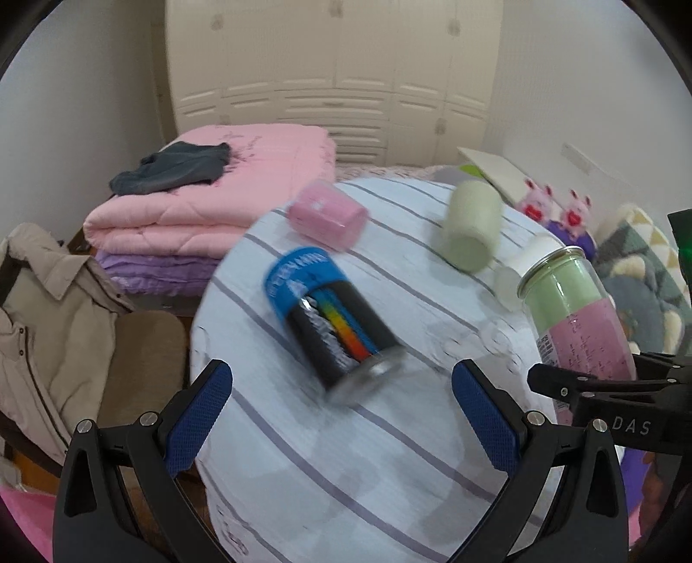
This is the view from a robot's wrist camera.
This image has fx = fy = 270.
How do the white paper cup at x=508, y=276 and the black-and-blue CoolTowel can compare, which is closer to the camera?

black-and-blue CoolTowel can

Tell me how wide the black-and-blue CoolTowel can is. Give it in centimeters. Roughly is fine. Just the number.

5

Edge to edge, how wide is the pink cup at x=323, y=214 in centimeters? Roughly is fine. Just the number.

8

